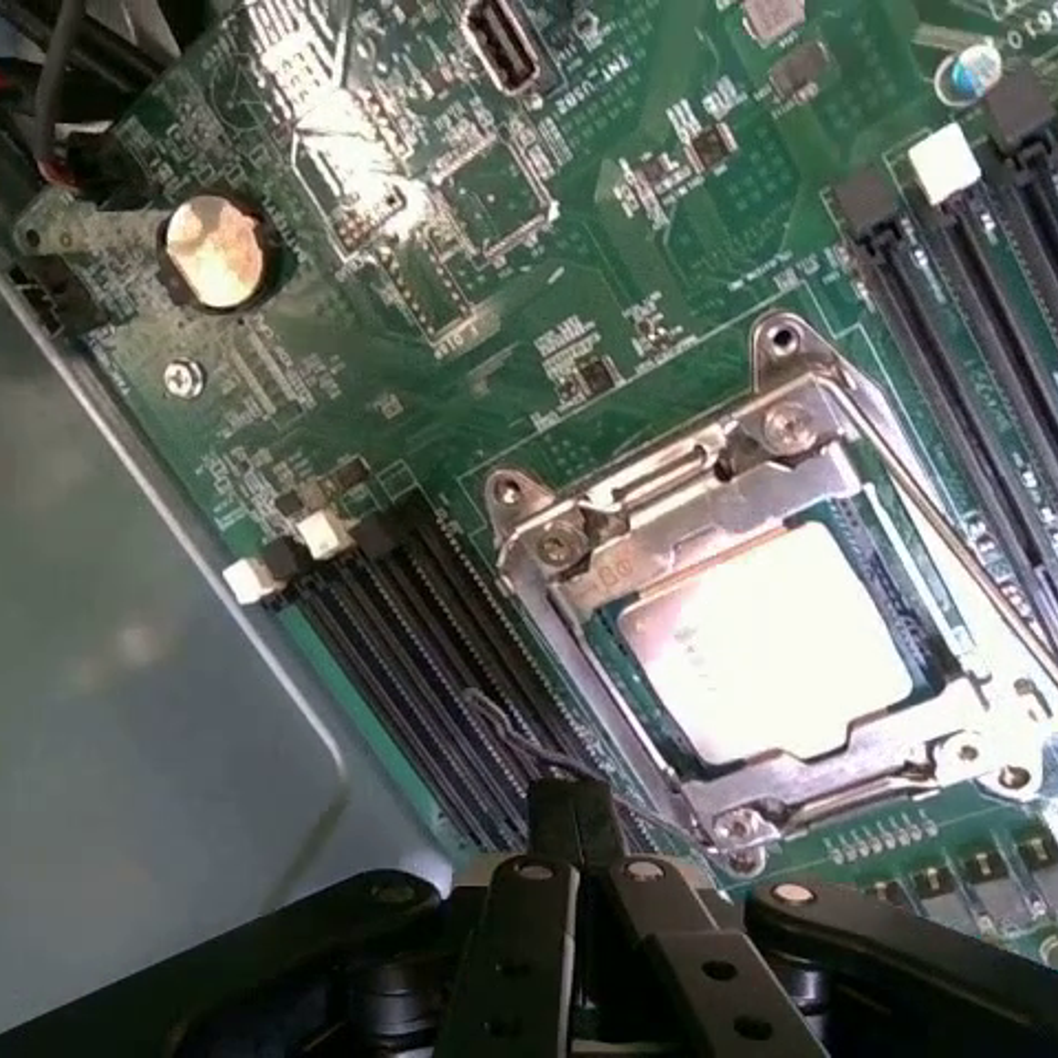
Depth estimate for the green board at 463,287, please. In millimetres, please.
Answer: 156mm.
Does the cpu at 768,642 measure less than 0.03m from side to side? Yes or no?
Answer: No.
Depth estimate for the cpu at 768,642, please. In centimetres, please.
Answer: 15.8cm.
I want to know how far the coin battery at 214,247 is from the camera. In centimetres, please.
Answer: 15.9cm.
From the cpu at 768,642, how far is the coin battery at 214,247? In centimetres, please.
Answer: 12.5cm.
